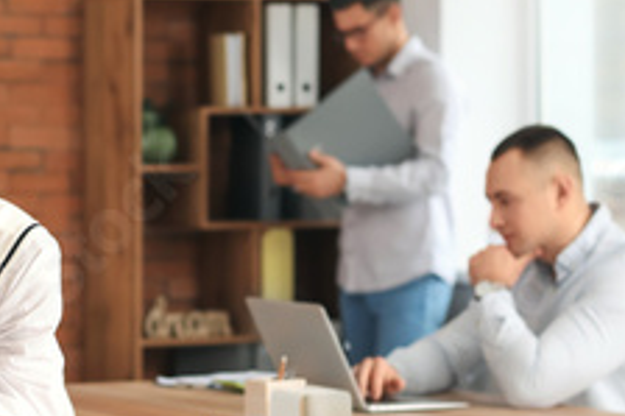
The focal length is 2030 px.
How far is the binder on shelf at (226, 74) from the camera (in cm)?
668.0
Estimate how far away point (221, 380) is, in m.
4.50
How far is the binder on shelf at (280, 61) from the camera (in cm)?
668.8
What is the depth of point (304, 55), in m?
6.72
